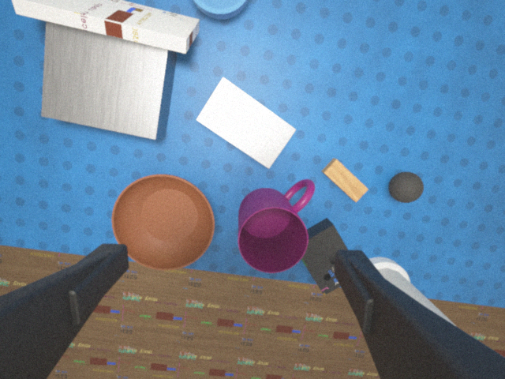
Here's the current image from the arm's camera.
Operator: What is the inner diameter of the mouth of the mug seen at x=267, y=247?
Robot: 7.6 centimetres.
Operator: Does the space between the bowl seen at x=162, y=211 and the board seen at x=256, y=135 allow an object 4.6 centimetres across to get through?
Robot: Yes.
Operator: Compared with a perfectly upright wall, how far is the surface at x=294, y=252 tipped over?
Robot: 0°.
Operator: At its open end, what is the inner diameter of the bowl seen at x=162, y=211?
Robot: 12.6 centimetres.
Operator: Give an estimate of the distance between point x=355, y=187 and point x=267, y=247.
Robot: 14.7 centimetres.
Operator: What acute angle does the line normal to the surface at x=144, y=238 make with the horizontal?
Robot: 51°.
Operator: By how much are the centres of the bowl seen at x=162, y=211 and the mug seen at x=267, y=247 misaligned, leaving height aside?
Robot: 13.5 centimetres.
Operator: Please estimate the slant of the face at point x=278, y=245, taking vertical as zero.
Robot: 1°.
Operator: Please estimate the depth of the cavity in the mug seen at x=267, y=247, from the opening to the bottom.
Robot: 9.8 centimetres.
